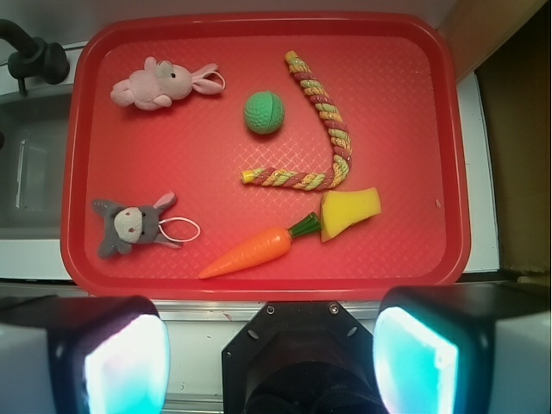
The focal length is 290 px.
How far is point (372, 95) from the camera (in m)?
0.31
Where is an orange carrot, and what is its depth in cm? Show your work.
Position in the image: (255, 250)
Edge pixels: (203, 278), (317, 220)
Size in pixels = √((317 - 203)² + (278 - 220)²) = 128 px
Physical size ≈ 12.9 cm
Depth = focal length · physical size / size in pixels = 290 · 12.9 / 128 = 29.2 cm
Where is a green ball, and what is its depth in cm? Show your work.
Position in the image: (265, 111)
Edge pixels: (264, 90), (264, 134)
Size in pixels = 134 - 90 = 44 px
Physical size ≈ 4.2 cm
Depth = focal length · physical size / size in pixels = 290 · 4.2 / 44 = 27.7 cm
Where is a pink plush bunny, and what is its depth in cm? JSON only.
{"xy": [163, 84], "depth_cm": 29.3}
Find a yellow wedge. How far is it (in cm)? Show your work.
Position in the image: (349, 211)
Edge pixels: (322, 219), (376, 190)
Size in pixels = √((376 - 322)² + (219 - 190)²) = 61 px
Physical size ≈ 6.0 cm
Depth = focal length · physical size / size in pixels = 290 · 6.0 / 61 = 28.5 cm
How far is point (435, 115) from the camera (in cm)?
30.5
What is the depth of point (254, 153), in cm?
30.4
